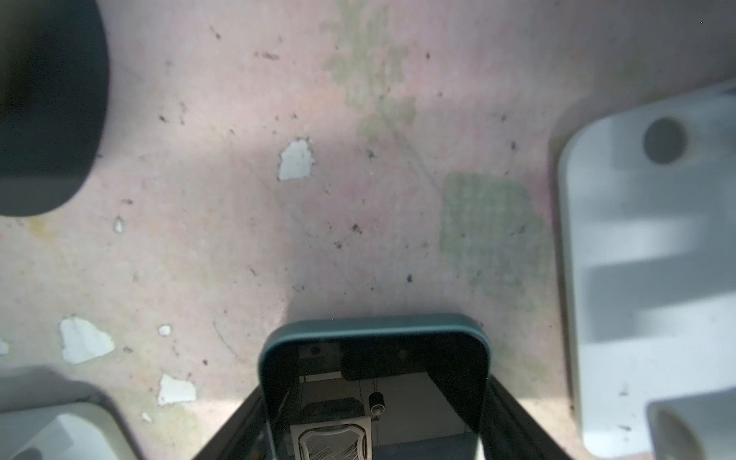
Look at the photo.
Distance from camera to the point at (441, 431): does it exceed 13 centimetres? True or false? -> False
Distance from camera to the empty white phone stand seen at (645, 259): does it exceed 4 centimetres? True or false? -> True
Distance from camera to the point at (584, 431): does it exceed 20 centimetres? True or false? -> False
Distance from camera to the point at (193, 133): does it exceed 3.2 centimetres? True or false? -> True
